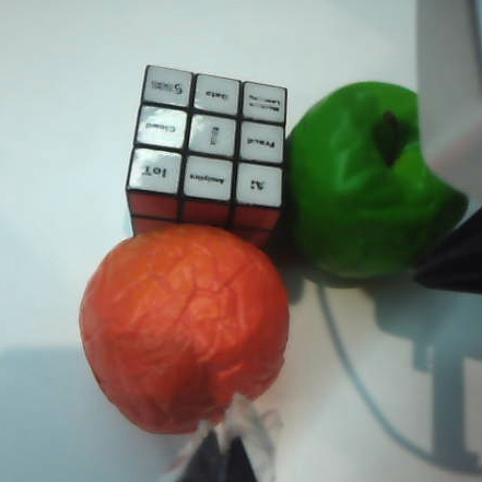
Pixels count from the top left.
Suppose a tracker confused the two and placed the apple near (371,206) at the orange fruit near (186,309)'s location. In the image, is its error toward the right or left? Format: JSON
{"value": "left"}
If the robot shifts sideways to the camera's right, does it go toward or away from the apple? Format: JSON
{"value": "toward"}
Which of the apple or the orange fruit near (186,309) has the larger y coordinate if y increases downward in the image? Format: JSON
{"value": "the orange fruit"}
